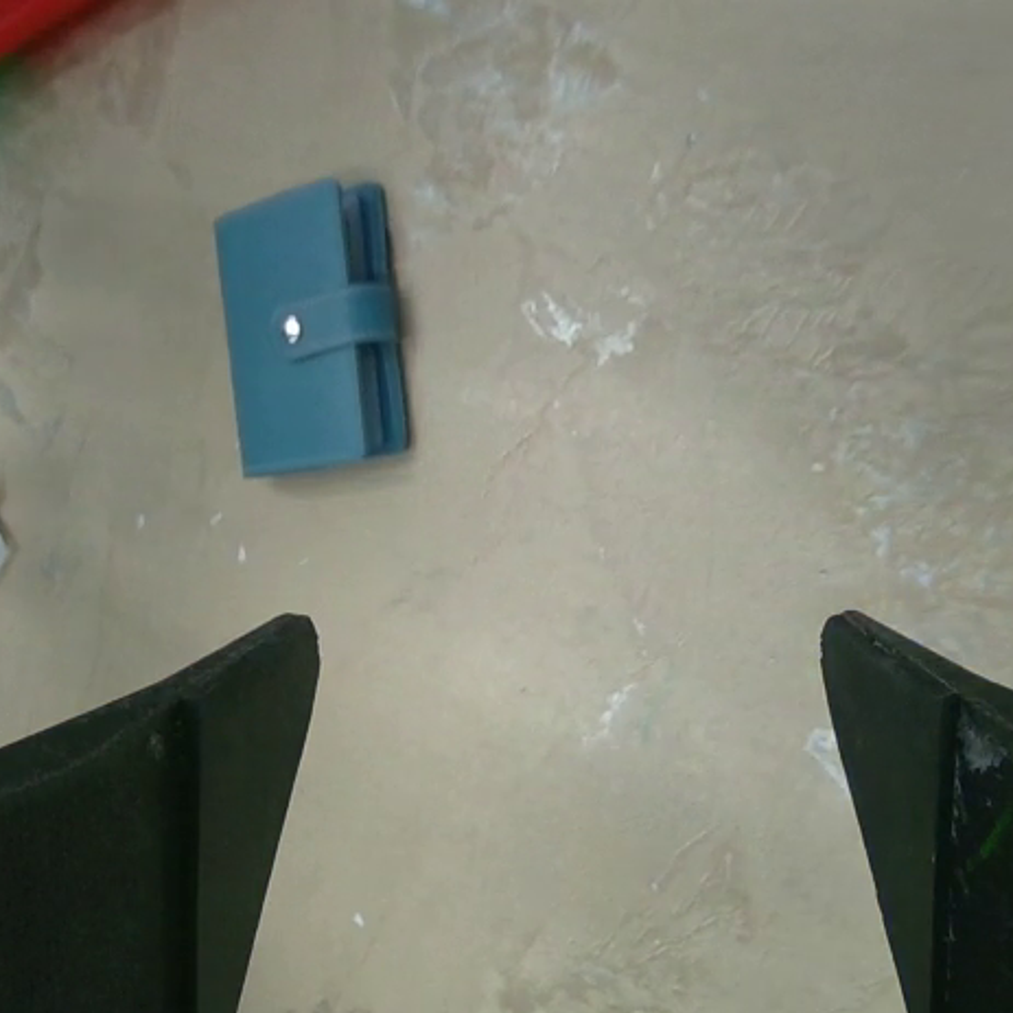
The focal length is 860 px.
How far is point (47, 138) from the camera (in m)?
0.42
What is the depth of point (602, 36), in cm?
27.7
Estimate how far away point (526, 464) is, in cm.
30.4
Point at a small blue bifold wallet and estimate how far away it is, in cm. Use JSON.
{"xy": [305, 252], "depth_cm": 31.8}
